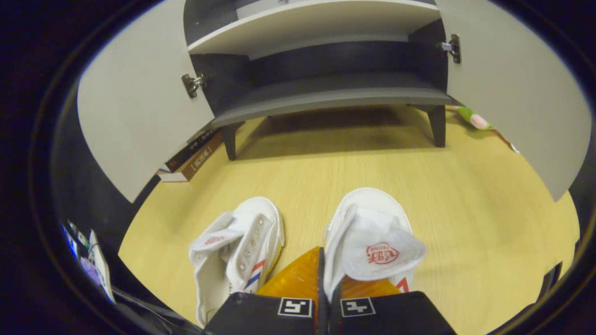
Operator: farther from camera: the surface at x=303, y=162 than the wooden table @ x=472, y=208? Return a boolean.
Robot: true
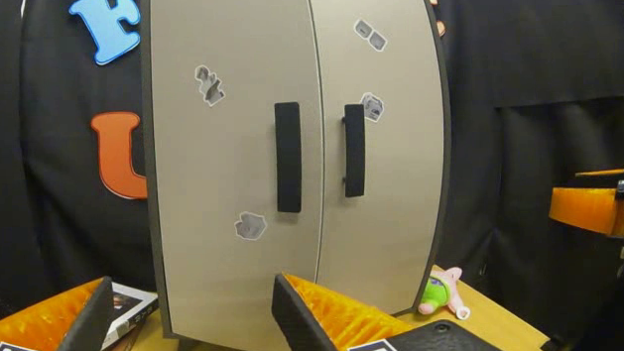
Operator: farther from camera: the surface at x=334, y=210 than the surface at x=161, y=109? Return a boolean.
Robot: true
